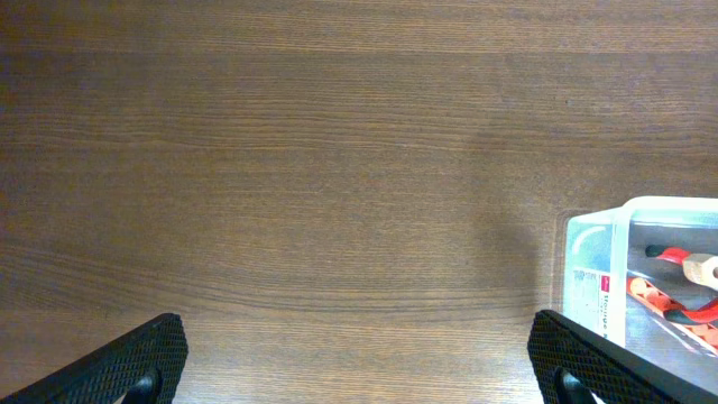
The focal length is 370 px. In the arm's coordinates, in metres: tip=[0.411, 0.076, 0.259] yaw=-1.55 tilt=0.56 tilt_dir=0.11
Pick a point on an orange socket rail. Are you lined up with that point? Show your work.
Orange socket rail: pixel (644, 292)
Where the gripper would land: (373, 265)
Offset right in the picture ≈ 0.248 m
Offset up in the picture ≈ -0.020 m
Picture right, in the arm's axes = (cos(yaw), sin(yaw)) = (cos(-1.55), sin(-1.55)) = (0.021, -1.000)
Picture up, in the arm's axes = (-sin(yaw), cos(yaw)) = (1.000, 0.021)
Move = offset right × picture right + offset up × picture up = 0.248 × (0.021, -1.000) + (-0.020) × (1.000, 0.021) = (-0.015, -0.248) m
Goal = tip + move = (0.411, 0.076) + (-0.015, -0.248) = (0.396, -0.172) m
Distance to move = √((-0.015)² + (-0.248)²) = 0.248 m
Lined up (within 0.02 m)? 0.248 ≥ 0.02, so no
